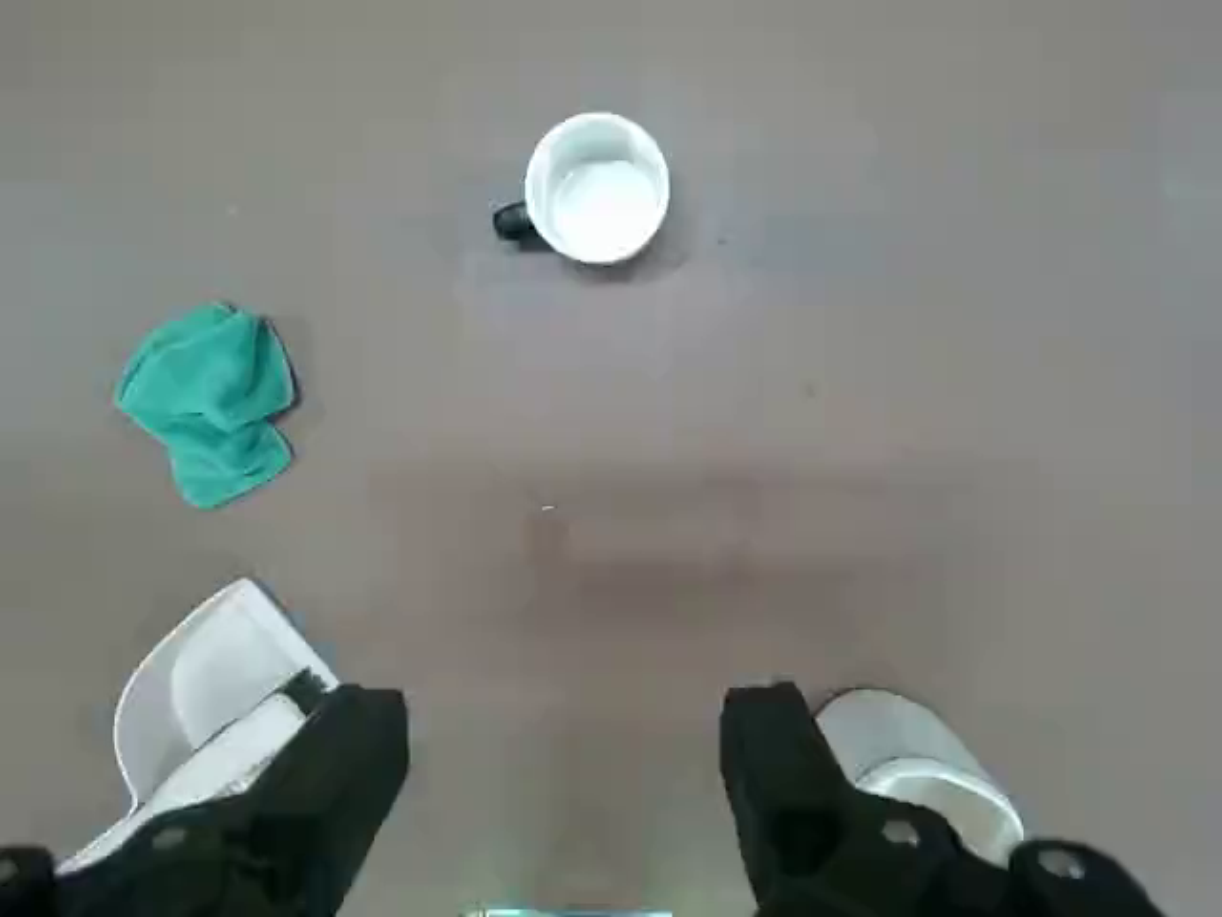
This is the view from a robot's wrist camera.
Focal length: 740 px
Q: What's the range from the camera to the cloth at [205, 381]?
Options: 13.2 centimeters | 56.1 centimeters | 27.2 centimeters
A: 56.1 centimeters
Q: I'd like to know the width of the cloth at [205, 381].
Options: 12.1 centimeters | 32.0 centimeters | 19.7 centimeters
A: 12.1 centimeters
